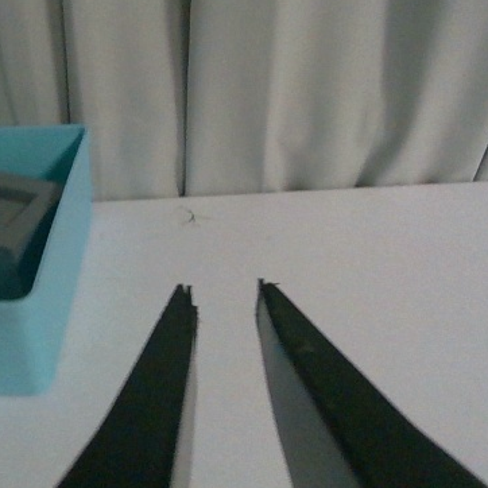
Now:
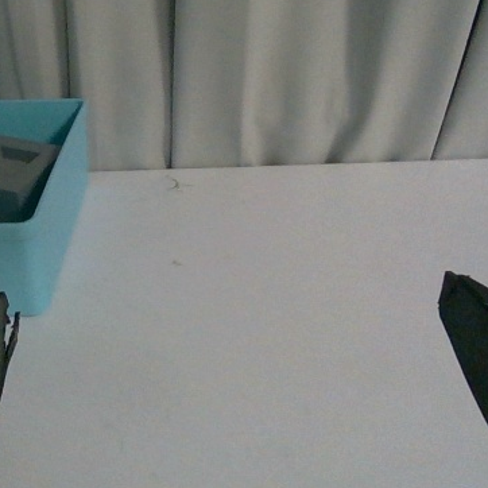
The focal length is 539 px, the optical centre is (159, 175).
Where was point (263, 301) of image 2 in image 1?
hidden
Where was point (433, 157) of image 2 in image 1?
[477, 177]
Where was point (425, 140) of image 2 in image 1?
[469, 159]
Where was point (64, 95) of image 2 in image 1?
[62, 116]
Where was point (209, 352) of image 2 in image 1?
[244, 440]
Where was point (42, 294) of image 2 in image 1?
[45, 371]
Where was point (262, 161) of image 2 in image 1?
[286, 185]
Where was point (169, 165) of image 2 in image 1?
[182, 192]
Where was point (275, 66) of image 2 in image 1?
[303, 83]
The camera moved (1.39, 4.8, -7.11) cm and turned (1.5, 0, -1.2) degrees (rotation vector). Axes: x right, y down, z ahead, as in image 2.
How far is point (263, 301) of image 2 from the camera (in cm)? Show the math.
In image 1: hidden, so can't triangulate
Depth by eye ~ 47.2 cm
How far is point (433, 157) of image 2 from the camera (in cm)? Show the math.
In image 1: (477, 177)
Lens distortion: small
With the camera's turn undone = (477, 177) rotated by (-1.5, 0, 1.2) degrees = (477, 198)
Parallax in x = 477 - 433 = 44 px
Pixels from centre = 477 - 159 = 318 px
Depth = (focal length * move right - pixels from centre * move ahead) / parallax = (539 * 1.39 - 318 * (-7.11)) / 44 = (749.21 - (-2260.98)) / 44 = 3010.19 / 44 = 68.4 cm
